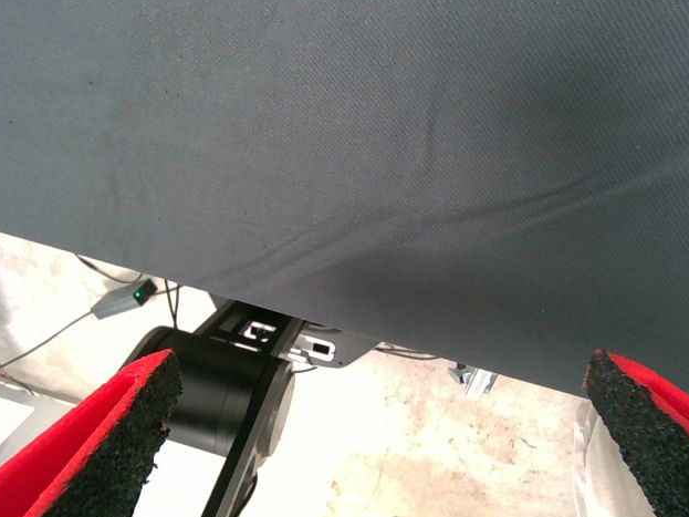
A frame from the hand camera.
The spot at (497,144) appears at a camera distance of 13.2 centimeters.
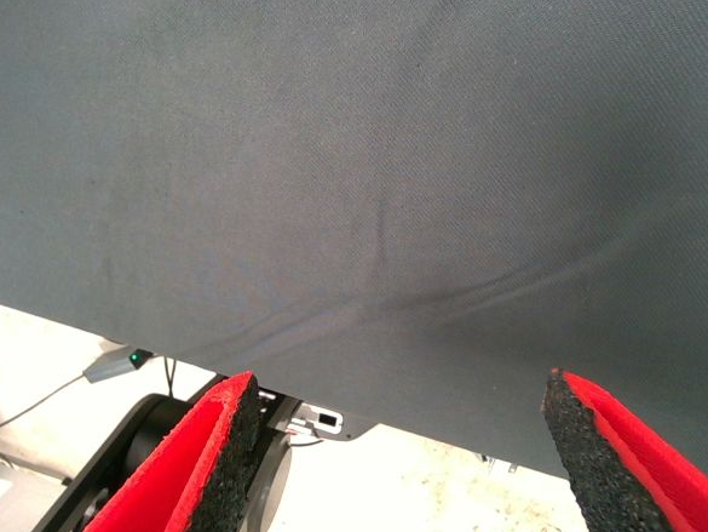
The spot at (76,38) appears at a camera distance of 16.5 centimeters.
